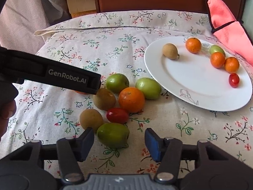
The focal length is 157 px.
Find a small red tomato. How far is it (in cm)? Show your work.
Position in the image: (117, 115)
Edge pixels: (106, 113), (128, 117)
Size in pixels = sqrt((128 - 106)**2 + (117 - 113)**2) = 22 px
Actual size ~ 2.7 cm
Distance from the camera = focal length * actual size / size in pixels = 157 * 2.7 / 22 = 19.3 cm
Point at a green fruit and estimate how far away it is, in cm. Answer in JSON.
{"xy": [113, 134], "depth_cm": 15.8}
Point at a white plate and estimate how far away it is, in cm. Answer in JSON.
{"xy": [194, 87], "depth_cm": 21.5}
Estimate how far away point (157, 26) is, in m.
0.379
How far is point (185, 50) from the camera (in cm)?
28.6
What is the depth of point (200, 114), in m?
0.187
